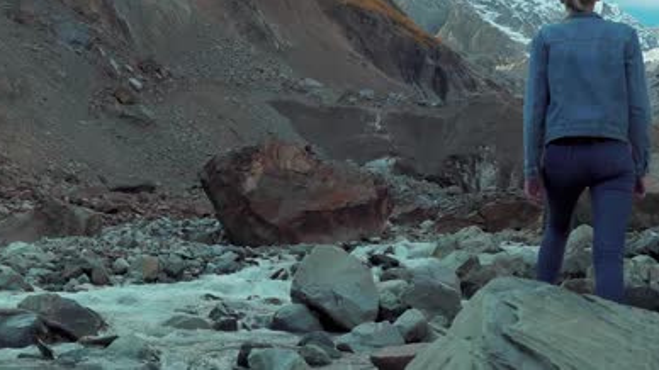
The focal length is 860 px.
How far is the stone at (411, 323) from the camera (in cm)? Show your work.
Endpoints: (393, 325), (429, 325)
Real size ≈ 27.0 cm
Apparent size = 429 - 393 = 36 px
Depth = focal length · real size / apparent size = 860 · 27.0 / 36 = 645.0 cm
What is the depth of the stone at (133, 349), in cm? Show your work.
Endpoints: (107, 347), (159, 359)
Real size ≈ 38.3 cm
Apparent size = √((159 - 107)² + (359 - 347)²) = 53 px
Depth = focal length · real size / apparent size = 860 · 38.3 / 53 = 621.5 cm
